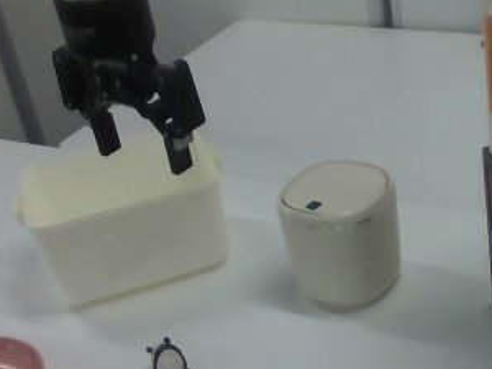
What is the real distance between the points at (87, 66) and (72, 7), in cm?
7.3
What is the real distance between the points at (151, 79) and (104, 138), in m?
0.099
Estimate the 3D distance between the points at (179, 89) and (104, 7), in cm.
9.0
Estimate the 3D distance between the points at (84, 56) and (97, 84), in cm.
4.3
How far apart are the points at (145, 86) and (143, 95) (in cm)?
1.2
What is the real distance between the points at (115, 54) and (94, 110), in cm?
9.4
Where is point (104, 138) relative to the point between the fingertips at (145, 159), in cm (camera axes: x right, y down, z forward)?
-4.0, -2.1, 1.0
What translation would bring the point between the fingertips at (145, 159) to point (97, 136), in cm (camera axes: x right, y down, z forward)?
-4.5, -2.1, 0.4
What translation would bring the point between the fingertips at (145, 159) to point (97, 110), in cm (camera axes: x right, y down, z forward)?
-4.3, -4.5, -0.2
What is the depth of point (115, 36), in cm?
80.9
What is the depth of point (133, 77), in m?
0.840
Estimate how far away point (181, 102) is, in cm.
83.1
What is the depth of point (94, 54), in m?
0.815
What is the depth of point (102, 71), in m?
0.858
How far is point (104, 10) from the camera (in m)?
0.795
